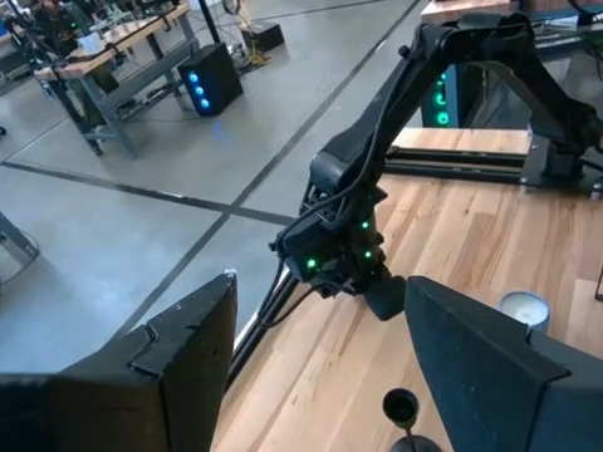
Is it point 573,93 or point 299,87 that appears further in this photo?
point 299,87

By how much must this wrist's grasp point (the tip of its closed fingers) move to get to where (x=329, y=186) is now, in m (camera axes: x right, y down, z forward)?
(0.028, -0.067, 0.378)

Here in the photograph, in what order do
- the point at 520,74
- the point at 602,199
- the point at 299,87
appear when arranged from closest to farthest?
1. the point at 520,74
2. the point at 602,199
3. the point at 299,87

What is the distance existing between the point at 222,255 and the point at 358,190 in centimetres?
186.3

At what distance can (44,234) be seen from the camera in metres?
3.036

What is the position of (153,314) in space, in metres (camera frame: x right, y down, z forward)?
(-0.766, 0.458, 2.066)

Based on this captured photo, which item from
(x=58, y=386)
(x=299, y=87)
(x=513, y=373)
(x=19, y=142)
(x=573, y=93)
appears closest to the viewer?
(x=58, y=386)

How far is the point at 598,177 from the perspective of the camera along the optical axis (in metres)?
0.711

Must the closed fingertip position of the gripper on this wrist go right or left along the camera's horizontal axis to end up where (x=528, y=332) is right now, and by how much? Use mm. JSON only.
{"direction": "right", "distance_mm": 36}

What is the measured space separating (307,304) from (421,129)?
1.835ft

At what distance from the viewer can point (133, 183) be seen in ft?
10.636

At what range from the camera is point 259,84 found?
405.4 centimetres

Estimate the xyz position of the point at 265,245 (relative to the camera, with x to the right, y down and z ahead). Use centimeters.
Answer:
(-20.0, 10.7, 223.1)

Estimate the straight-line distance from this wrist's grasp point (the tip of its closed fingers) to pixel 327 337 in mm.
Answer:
564

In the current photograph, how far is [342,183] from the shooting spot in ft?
1.583

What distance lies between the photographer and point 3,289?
2.633 meters

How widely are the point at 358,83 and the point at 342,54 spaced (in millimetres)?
775

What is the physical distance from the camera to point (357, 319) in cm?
65.9

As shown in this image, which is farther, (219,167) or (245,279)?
(219,167)

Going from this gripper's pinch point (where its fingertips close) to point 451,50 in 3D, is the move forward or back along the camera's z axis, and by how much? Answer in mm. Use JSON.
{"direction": "forward", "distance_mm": 358}

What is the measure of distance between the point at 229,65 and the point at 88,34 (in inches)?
47.26

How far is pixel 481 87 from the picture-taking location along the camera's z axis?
7.172ft

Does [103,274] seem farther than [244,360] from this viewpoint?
Yes

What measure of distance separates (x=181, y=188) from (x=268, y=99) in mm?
1309

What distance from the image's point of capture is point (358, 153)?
0.477 m

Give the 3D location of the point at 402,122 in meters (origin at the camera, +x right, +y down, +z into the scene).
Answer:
(0.118, -0.122, 0.483)

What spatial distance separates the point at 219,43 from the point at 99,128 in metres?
1.345
